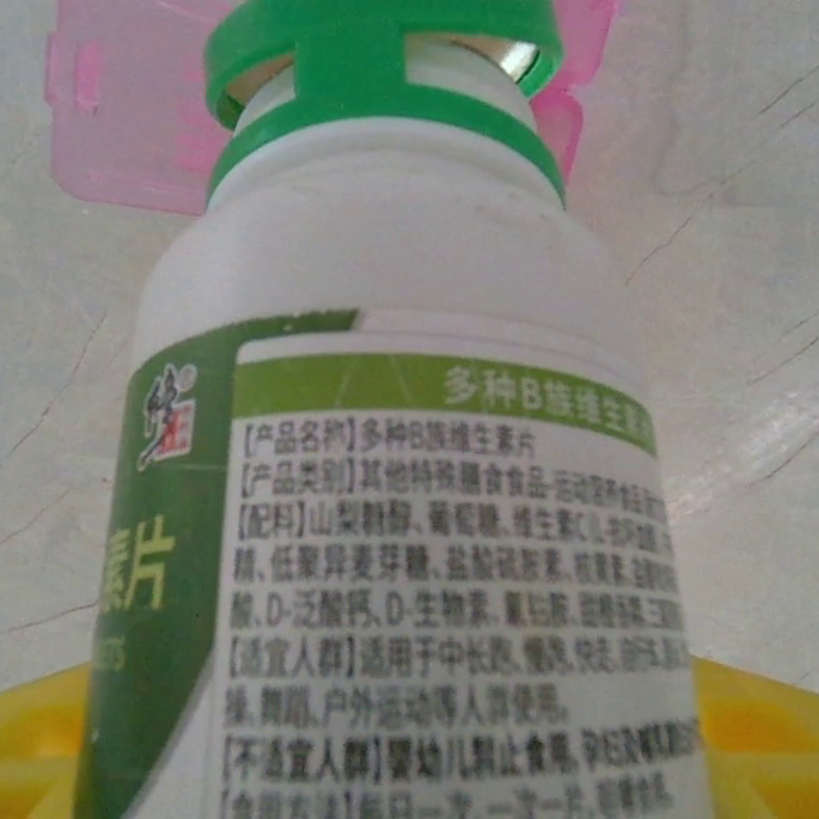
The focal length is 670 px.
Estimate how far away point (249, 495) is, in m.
0.042
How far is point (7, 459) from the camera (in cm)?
15.3
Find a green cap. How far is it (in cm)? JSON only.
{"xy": [342, 46], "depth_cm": 5.7}
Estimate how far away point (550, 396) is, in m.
0.047
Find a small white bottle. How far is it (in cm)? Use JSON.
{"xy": [391, 589], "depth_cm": 4.0}
